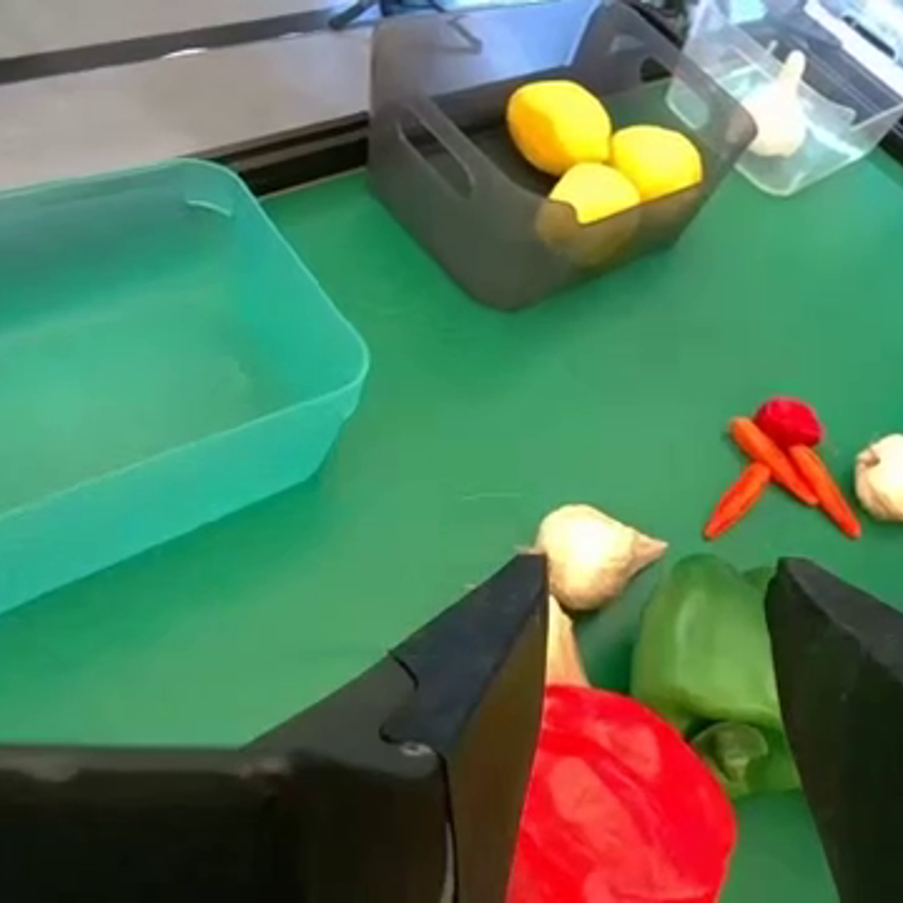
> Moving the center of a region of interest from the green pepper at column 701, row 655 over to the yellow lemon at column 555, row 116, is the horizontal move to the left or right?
left
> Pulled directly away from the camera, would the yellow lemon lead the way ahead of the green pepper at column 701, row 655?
yes
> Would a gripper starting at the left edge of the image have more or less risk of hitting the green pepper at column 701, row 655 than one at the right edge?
less
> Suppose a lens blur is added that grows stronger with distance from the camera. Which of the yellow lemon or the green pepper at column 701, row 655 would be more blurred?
the yellow lemon
